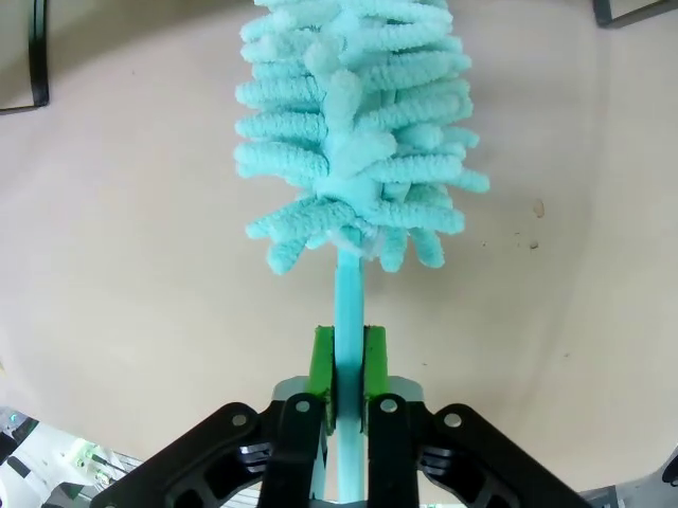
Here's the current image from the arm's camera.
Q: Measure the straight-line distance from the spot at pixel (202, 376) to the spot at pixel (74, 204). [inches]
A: Roughly 6.9 inches.
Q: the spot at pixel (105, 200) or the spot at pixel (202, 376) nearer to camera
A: The spot at pixel (105, 200).
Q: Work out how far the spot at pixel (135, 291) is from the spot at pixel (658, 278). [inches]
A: Roughly 15.1 inches.
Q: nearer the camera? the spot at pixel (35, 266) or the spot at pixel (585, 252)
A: The spot at pixel (585, 252).
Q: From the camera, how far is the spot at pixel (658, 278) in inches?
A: Roughly 7.6 inches.
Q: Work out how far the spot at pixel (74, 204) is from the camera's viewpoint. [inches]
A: Roughly 10.0 inches.
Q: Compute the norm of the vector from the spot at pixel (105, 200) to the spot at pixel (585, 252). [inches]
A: Roughly 12.9 inches.
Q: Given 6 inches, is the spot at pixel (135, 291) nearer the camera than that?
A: No.
